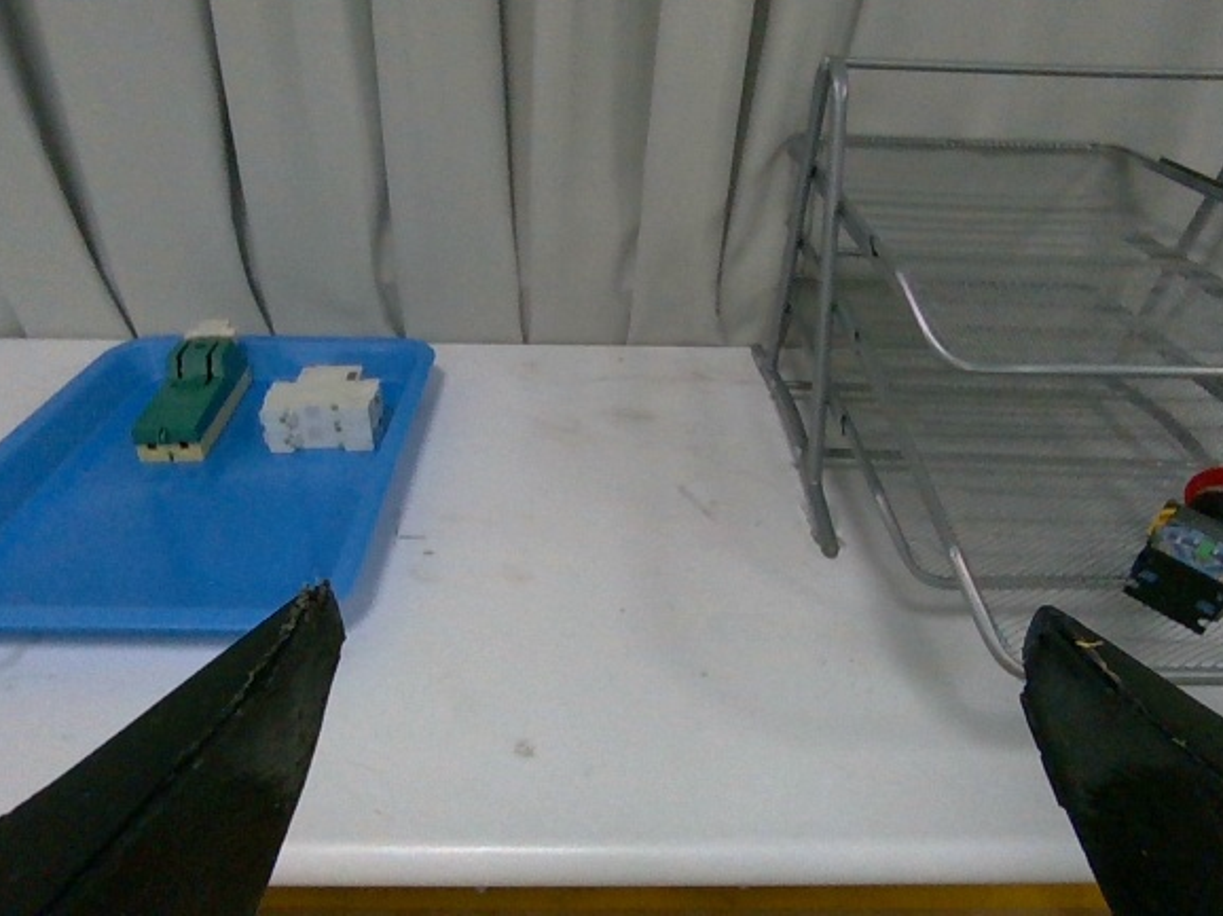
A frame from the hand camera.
(1) 7.1 inches: is the white block located at <320, 415> wider than that?
A: Yes B: No
Solution: B: No
(2) Measure the green-and-cream terminal block located at <191, 407> to the white block located at <320, 415>, straight line.
A: 3.7 inches B: 2.1 inches
Solution: A: 3.7 inches
